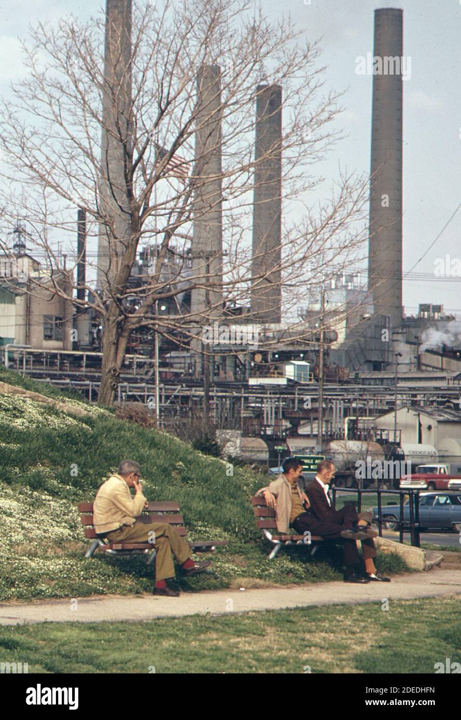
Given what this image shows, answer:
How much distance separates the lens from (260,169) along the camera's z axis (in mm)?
21797

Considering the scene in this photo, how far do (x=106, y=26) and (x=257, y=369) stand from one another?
53.5m

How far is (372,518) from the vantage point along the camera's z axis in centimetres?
1245

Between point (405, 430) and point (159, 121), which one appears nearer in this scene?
point (159, 121)

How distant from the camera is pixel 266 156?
20609 mm

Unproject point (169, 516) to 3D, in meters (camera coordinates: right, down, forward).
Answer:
(-0.72, 1.85, 10.97)

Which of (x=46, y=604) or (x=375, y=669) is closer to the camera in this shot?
(x=375, y=669)

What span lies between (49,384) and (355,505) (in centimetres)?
1054

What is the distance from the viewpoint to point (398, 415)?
67.6 m

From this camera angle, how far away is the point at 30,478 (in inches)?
507

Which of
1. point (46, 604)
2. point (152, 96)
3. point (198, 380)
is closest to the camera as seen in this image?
point (46, 604)

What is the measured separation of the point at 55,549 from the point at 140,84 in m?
13.3

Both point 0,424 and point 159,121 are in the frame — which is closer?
point 0,424

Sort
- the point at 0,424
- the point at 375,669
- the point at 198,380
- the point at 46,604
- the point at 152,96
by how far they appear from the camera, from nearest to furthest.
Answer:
the point at 375,669 < the point at 46,604 < the point at 0,424 < the point at 152,96 < the point at 198,380

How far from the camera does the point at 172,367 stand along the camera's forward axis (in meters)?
74.9

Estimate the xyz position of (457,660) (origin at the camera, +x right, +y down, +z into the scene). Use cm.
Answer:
(177, 235, 727)

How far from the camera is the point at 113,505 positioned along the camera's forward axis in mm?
10328

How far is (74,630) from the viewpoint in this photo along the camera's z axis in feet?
25.1

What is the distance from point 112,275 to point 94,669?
1676 centimetres

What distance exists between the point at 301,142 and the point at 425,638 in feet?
50.1

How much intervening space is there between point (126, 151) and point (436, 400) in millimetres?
52196

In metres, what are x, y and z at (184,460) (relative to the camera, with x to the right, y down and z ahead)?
(-0.80, 1.76, 16.25)

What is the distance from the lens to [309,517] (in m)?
11.9
